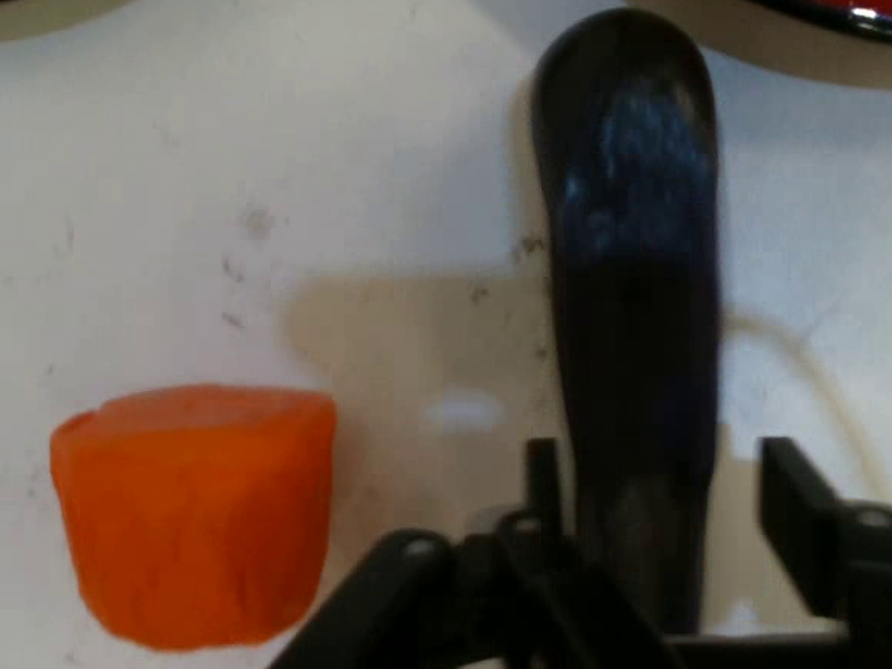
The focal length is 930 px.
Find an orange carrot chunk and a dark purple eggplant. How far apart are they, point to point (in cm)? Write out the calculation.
Orange carrot chunk: pixel (197, 515), depth ≈ 19.1 cm
Dark purple eggplant: pixel (632, 296), depth ≈ 19.7 cm
Gap in the image plane ≈ 10.1 cm
Depth gap = 19.7 − 19.1 = 0.6 cm
Total distance = √(gap in the image plane² + depth gap²) = √(10.1² + 0.6²) = 10.1 cm
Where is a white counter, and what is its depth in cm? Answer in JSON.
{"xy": [385, 157], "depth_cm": 23.9}
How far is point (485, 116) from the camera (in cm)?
23.7
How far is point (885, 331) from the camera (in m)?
0.23
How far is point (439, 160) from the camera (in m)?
0.24
